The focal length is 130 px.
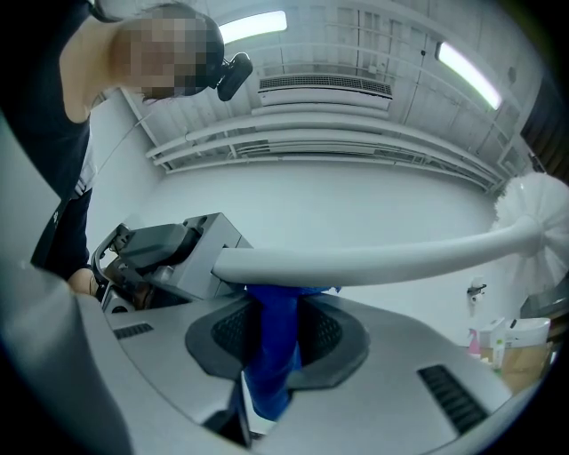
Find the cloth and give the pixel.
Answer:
[274,341]

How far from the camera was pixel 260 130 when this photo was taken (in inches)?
50.38

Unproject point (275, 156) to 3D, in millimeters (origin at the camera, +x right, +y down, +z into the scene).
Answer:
(-86, -782, 1449)

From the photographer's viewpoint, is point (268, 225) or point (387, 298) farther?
point (268, 225)

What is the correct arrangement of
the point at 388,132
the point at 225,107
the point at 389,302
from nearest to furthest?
the point at 389,302 < the point at 388,132 < the point at 225,107

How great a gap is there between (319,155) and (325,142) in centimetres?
16.6

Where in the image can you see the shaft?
(382, 257)

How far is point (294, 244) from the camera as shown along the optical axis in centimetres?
99.4

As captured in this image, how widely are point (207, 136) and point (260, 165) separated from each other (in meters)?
0.805

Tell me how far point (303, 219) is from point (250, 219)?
0.462 m

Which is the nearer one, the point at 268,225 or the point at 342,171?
the point at 268,225

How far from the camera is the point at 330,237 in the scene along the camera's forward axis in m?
0.989

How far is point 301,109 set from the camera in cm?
104.7

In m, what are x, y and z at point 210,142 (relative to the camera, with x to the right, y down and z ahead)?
(-0.850, -0.965, 1.323)

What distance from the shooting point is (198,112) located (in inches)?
49.56

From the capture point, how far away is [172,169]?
1.787 metres

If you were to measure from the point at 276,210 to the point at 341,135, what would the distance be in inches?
39.23

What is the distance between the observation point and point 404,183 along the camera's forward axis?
1186mm

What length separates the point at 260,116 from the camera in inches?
43.51
